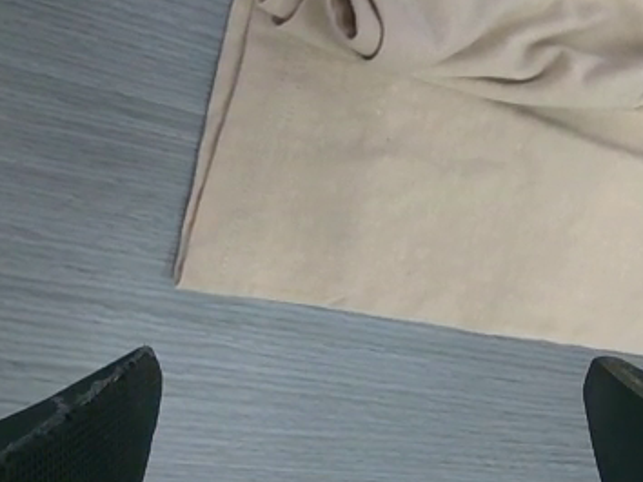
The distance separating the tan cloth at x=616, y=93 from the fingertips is 0.19 metres.
